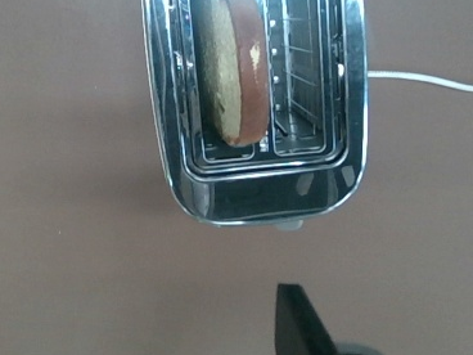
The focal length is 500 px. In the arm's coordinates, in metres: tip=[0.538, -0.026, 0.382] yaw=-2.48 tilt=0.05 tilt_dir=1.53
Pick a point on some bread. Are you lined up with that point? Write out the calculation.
Bread: pixel (232, 44)
Going straight down, the gripper lands at: (160, 151)
Offset right in the picture ≈ 0.047 m
Offset up in the picture ≈ 0.079 m
Picture right, in the arm's axes = (cos(yaw), sin(yaw)) = (cos(-2.48), sin(-2.48)) = (-0.789, -0.614)
Picture up, in the arm's axes = (-sin(yaw), cos(yaw)) = (0.614, -0.789)
Move = offset right × picture right + offset up × picture up = 0.047 × (-0.789, -0.614) + 0.079 × (0.614, -0.789) = (0.011, -0.091) m
New position = tip + move = (0.538, -0.026) + (0.011, -0.091) = (0.549, -0.117) m
Distance to move = √(0.011² + (-0.091)²) = 0.092 m
Lined up (within 0.02 m)? 0.092 ≥ 0.02, so no
